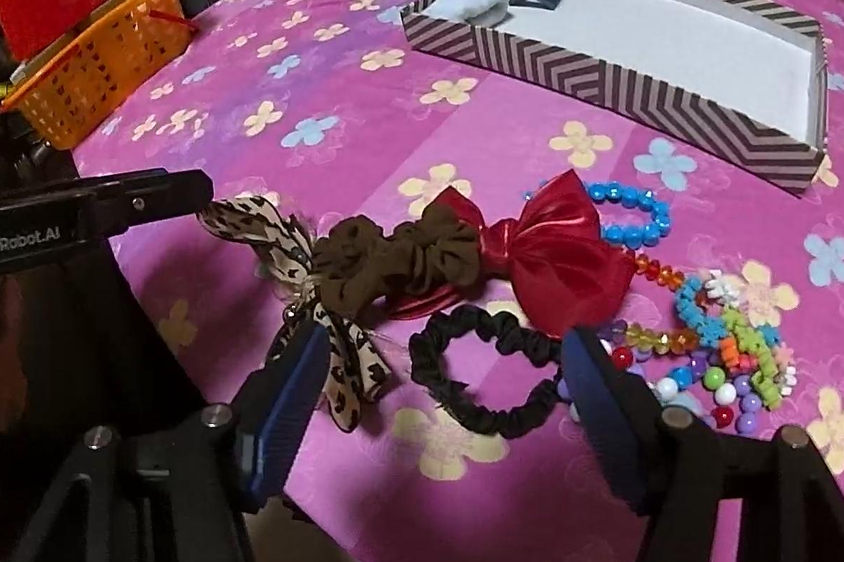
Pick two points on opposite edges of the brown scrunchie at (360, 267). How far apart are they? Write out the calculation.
Actual span ≈ 7.2 cm
Opposite edges: (320, 277), (476, 232)
Apparent span = √((476 - 320)² + (277 - 232)²) = 162 px
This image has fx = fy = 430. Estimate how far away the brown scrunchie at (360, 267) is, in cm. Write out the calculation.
Distance from the camera = focal length × actual span / apparent span = 430 × 7.2 / 162 = 19.1 cm
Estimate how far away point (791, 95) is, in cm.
24.3
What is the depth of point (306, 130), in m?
0.306
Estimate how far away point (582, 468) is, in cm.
13.7
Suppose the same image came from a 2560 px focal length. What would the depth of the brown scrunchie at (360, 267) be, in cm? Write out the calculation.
Distance from the camera = focal length × actual span / apparent span = 2560 × 7.2 / 162 = 113.8 cm
